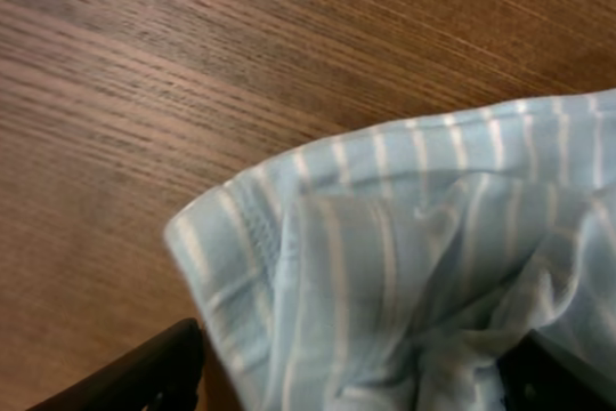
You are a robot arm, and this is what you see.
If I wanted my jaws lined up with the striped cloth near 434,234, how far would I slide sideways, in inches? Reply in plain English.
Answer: With respect to the gripper tips, the lateral displacement of the striped cloth near 434,234 is 0.9 inches right.
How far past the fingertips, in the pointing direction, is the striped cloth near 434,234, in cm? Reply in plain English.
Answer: Looking down the gripper's axis, the fingertips are behind the striped cloth near 434,234 by 1.4 centimetres.
